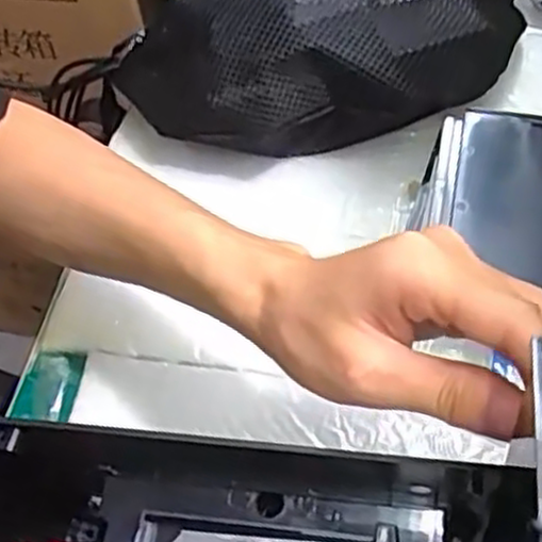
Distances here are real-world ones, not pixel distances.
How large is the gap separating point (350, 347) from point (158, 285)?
4.94 inches

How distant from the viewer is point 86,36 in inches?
27.63

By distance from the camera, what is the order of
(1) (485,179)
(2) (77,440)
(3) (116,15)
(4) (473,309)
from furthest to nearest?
(3) (116,15) → (1) (485,179) → (2) (77,440) → (4) (473,309)

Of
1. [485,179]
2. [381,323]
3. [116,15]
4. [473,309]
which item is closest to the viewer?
[473,309]

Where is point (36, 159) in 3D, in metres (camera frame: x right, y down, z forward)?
(-0.111, -0.053, 0.384)

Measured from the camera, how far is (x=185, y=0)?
1.611 ft

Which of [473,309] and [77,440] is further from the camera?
[77,440]

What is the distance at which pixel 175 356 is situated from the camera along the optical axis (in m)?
0.449

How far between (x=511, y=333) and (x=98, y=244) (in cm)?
20.0

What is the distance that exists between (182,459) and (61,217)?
0.133 metres

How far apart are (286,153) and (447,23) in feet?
0.425

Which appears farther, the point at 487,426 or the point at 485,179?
the point at 485,179

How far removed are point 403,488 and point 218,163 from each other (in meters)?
0.291

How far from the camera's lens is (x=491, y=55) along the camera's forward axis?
19.77 inches

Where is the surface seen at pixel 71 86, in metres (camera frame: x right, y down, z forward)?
(-0.138, -0.128, 0.560)

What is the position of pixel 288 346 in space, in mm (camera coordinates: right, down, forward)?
(6, 27, 281)

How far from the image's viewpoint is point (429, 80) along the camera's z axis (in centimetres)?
48.2

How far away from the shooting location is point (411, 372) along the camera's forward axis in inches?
9.93

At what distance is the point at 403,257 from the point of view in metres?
0.252

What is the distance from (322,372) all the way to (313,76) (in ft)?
0.831

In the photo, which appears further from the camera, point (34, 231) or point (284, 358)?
point (34, 231)

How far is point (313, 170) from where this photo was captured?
1.686 ft

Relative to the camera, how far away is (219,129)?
0.489m
